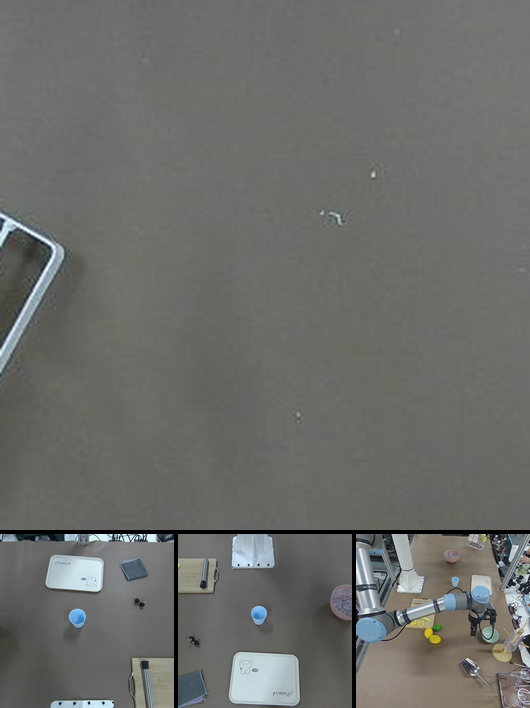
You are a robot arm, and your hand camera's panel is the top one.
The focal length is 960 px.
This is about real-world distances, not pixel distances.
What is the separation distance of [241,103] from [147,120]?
1.77 inches

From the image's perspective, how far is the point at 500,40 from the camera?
17.28 inches

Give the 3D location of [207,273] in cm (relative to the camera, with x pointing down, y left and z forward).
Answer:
(0.4, 2.7, 44.1)

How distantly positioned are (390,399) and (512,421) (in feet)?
0.179

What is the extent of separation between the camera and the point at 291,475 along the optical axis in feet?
1.426

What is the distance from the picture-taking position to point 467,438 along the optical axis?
43.1 centimetres

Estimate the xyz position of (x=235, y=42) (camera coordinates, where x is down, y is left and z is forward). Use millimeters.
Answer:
(-104, 13, 446)

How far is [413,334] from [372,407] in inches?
1.48

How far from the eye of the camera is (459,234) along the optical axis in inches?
17.14

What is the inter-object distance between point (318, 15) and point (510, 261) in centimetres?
14.3

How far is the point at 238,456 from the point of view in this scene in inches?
17.18

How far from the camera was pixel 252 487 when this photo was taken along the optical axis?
0.435m

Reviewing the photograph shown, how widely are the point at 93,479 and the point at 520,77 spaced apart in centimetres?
26.8

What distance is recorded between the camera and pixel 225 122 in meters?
0.444

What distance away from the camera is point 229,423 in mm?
437

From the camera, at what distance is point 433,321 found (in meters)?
0.434

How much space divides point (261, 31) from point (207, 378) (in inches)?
6.40

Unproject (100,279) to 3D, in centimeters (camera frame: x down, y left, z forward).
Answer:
(0.7, 7.7, 44.4)
